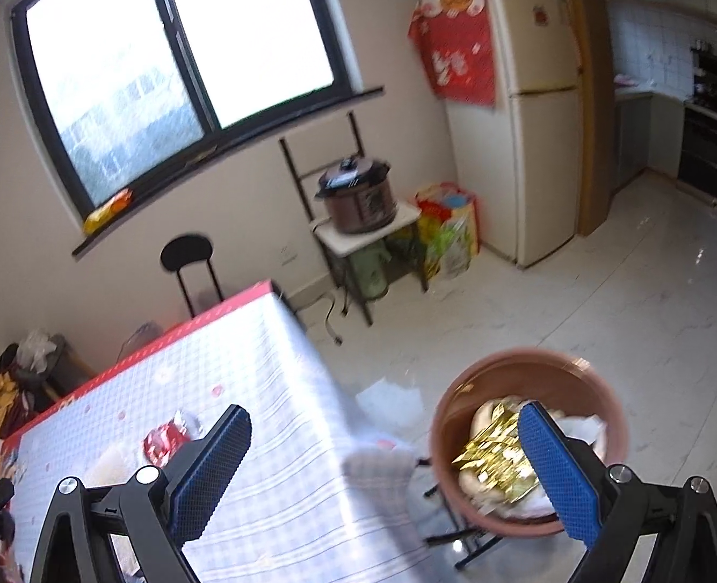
The distance from the camera to the fridge located at (534,120) is 104.3 centimeters.
Of point (466,91) and point (261,408), the more distant from the viewpoint is point (466,91).
Relative to the camera, point (314,244) is deeper than point (122,234) by 50.6 centimeters.
The camera is separated from point (621,126) by 146.9 centimeters.
The distance separating the fridge located at (534,120) and point (289,238) is roughly 121.3 centimeters.
Point (314,244) lies at a distance from point (122,234) of about 93.8 centimeters.
Between point (261,408) and point (466,91), the distance is 139.2 centimeters.
In camera coordinates, point (289,238) has a depth of 155.9 centimeters.
